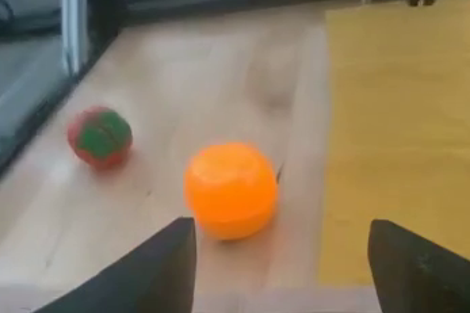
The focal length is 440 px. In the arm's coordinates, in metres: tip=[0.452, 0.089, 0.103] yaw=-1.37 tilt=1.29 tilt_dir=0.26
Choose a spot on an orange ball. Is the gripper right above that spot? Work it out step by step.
Orange ball: at (230, 184)
Going straight down, the gripper lands: below the image
Error right in the image ≈ -0.033 m
Error up in the image ≈ 0.108 m
Image right, in the arm's axes = (cos(yaw), sin(yaw)) = (cos(-1.37), sin(-1.37)) = (0.199, -0.980)
Image up, in the arm's axes = (-sin(yaw), cos(yaw)) = (0.980, 0.199)
Move = error right * image right + error up * image up = -0.033 * (0.199, -0.980) + 0.108 * (0.980, 0.199) = (0.099, 0.054) m
New position = tip + move = (0.452, 0.089) + (0.099, 0.054) = (0.551, 0.143) m
Distance to move = sqrt(0.099^2 + 0.054^2) = 0.113 m
Lined up (within 0.02 m)? 0.113 >= 0.02, so no
